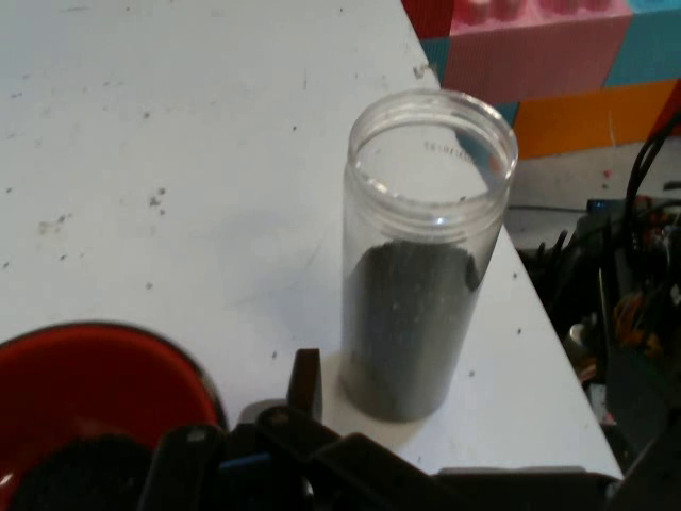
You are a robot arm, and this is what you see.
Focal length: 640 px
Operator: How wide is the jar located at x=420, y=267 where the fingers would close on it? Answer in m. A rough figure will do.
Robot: 0.06m
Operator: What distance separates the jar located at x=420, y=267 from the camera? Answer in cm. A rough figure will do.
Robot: 24cm
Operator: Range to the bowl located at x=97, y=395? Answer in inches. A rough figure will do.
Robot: 14in
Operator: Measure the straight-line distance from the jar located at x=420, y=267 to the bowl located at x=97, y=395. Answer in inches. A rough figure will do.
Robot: 8in
